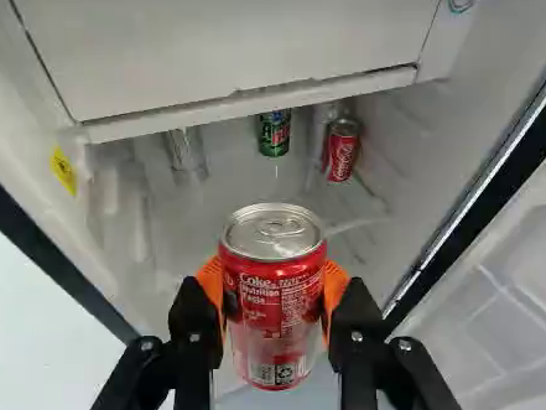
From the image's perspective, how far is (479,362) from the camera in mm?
362

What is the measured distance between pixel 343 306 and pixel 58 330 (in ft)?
2.851

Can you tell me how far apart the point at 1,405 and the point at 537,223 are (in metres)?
1.000

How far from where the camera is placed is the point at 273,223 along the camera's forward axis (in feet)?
0.573

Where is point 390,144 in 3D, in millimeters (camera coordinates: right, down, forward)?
(181, -93, 460)

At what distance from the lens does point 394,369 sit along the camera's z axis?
11.4 cm

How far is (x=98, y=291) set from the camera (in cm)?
24.5

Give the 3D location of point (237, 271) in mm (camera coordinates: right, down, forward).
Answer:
(-18, 35, 151)

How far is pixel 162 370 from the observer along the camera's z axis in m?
0.115

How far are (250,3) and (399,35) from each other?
15.4cm

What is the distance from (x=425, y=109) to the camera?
0.385m

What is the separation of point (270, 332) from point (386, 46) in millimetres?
277

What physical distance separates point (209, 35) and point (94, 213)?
166 millimetres

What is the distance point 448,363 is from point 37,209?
0.514 metres

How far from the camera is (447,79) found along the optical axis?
346mm

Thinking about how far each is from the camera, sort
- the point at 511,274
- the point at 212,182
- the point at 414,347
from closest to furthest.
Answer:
1. the point at 414,347
2. the point at 511,274
3. the point at 212,182

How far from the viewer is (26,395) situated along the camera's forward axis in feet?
2.061

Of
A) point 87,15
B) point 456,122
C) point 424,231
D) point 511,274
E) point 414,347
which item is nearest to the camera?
point 414,347

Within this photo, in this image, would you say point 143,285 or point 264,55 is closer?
point 264,55

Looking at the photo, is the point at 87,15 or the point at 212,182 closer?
the point at 87,15

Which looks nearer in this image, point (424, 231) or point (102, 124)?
point (102, 124)

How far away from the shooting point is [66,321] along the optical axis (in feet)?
2.450

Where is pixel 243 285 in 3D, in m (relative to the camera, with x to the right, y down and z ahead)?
(-0.015, 0.042, 0.151)
